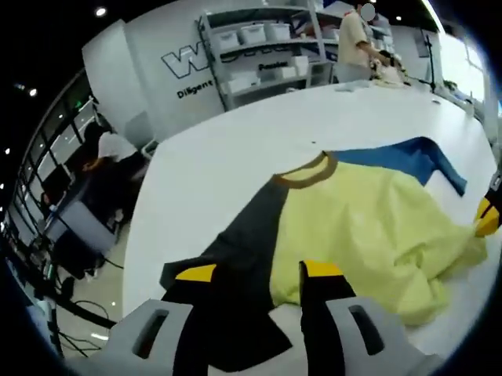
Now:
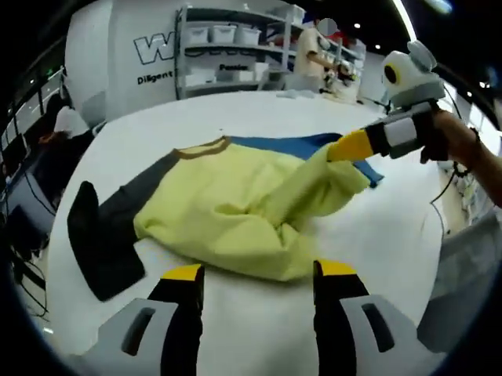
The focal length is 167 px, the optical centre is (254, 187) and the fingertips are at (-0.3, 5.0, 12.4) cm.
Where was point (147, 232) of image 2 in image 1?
[290, 299]
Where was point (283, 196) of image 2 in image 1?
[433, 236]
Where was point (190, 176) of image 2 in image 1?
[313, 212]
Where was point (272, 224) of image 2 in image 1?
[426, 276]
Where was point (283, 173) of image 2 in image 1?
[408, 198]
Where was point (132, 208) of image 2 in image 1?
[259, 267]
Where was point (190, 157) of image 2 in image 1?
[300, 185]
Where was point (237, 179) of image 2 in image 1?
[369, 213]
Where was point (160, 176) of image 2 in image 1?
[275, 216]
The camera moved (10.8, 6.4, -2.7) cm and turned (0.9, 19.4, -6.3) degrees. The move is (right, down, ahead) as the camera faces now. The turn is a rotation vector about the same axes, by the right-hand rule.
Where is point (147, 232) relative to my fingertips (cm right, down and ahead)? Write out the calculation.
Match in image 1: (290, 299)
Lens distortion: too large to triangulate
Depth by eye ≈ 16.7 cm
Right of the camera ≈ -12.9 cm
Down from the camera ≈ 5.4 cm
From the fingertips = (right, down, depth) − fingertips = (-12.9, 5.4, 16.7) − (-0.3, 5.0, 12.4) = (-12.6, 0.4, 4.3) cm
Between the fingers? no
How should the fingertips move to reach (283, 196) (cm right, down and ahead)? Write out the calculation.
Match in image 1: (433, 236)
Lens distortion: too large to triangulate
Depth by eye ≈ 17.4 cm
Right of the camera = (x − centre x) × depth / focal length = (283 − 254) × 17.4 / 167 = 3.0 cm
Down from the camera = (y − centre y) × depth / focal length = (196 − 187) × 17.4 / 167 = 0.9 cm
From the fingertips = (right, down, depth) − fingertips = (3.0, 0.9, 17.4) − (-0.3, 5.0, 12.4) = (3.3, -4.1, 5.0) cm
Between the fingers? no
